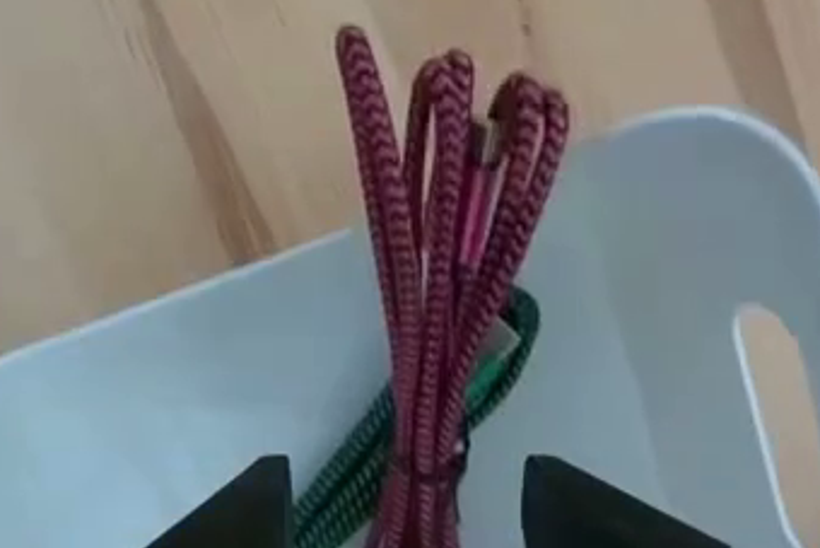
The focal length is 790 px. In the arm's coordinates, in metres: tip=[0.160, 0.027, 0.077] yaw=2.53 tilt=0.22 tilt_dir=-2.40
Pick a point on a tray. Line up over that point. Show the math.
Tray: pixel (61, 467)
Where the gripper would land: (368, 370)
Gap right in the picture ≈ -0.078 m
Gap up in the picture ≈ -0.025 m
Picture right, in the arm's axes = (cos(yaw), sin(yaw)) = (cos(2.53), sin(2.53)) = (-0.819, 0.574)
Picture up, in the arm's axes = (-sin(yaw), cos(yaw)) = (-0.574, -0.819)
Move = gap right × picture right + gap up × picture up = -0.078 × (-0.819, 0.574) + (-0.025) × (-0.574, -0.819) = (0.078, -0.024) m
Target = tip + move = (0.160, 0.027) + (0.078, -0.024) = (0.238, 0.003) m
Length of the move = √(0.078² + (-0.024)²) = 0.082 m
Lined up already (within 0.02 m)? 0.082 ≥ 0.02, so no
